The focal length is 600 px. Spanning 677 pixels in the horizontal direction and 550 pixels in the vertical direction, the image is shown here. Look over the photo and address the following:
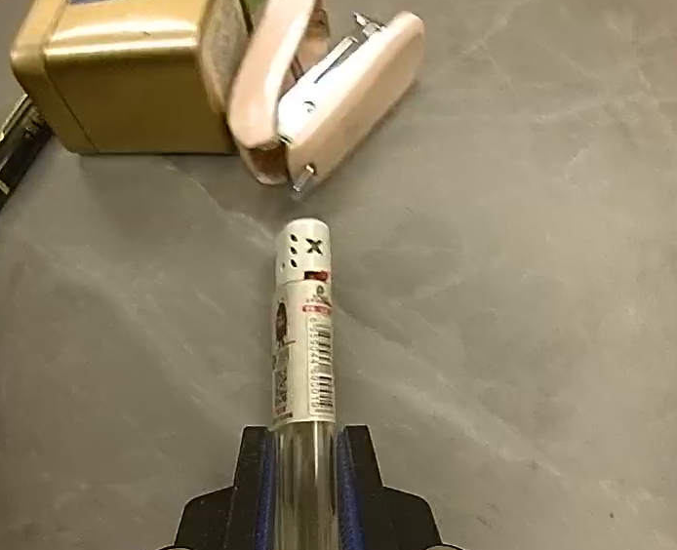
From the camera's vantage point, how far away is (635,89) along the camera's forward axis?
0.572ft

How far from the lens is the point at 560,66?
178 millimetres

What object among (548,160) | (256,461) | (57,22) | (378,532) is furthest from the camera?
(548,160)

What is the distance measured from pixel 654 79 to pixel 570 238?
0.075 metres

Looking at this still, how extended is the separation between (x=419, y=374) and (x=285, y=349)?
3.4 centimetres

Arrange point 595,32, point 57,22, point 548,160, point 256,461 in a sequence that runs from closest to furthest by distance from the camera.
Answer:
point 256,461
point 57,22
point 548,160
point 595,32

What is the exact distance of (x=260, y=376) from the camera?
14.2 cm

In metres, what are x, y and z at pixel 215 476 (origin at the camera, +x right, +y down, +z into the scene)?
(-0.028, 0.047, 0.133)

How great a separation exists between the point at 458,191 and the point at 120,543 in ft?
0.410

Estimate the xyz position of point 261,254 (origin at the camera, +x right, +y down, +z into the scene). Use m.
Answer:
(-0.020, -0.005, 0.154)

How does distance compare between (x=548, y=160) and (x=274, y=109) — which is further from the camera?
(x=548, y=160)

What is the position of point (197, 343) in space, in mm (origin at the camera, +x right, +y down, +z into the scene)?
(-35, 17, 145)

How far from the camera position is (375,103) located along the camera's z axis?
15.1cm

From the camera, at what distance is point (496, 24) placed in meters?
0.185

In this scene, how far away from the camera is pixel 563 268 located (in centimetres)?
15.0

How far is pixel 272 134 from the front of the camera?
0.134 metres

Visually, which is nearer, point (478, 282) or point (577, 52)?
point (478, 282)

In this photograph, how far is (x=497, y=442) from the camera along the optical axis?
13.4 cm

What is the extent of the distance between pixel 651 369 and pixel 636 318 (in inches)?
0.55

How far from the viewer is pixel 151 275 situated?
0.501 ft

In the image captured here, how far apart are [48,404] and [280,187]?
85 mm

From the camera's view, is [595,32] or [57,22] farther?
[595,32]

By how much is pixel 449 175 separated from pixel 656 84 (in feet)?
0.282
